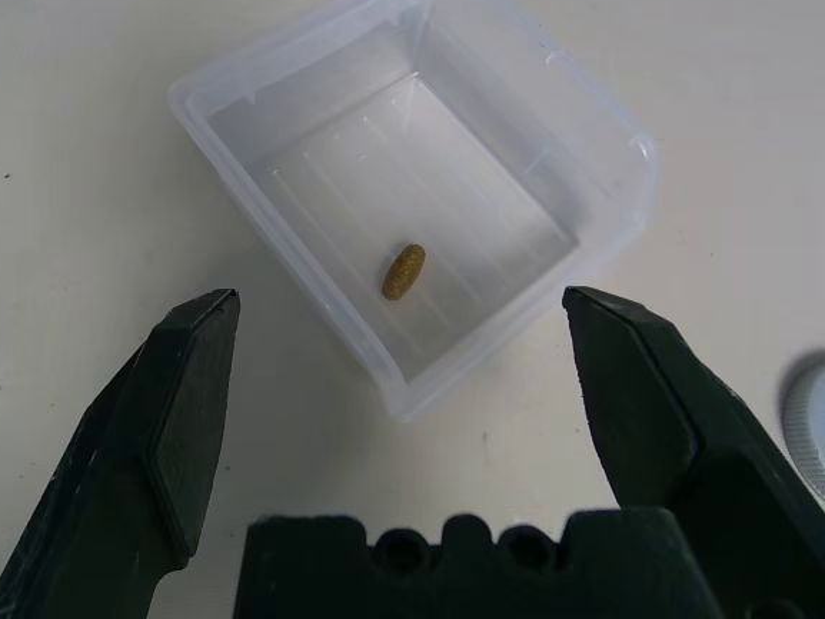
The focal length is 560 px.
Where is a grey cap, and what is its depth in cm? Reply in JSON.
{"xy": [808, 412], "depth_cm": 16.8}
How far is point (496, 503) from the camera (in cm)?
16.4
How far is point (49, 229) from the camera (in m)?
0.189
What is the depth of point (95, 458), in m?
0.076
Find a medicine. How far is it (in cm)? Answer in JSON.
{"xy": [405, 270], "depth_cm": 18.2}
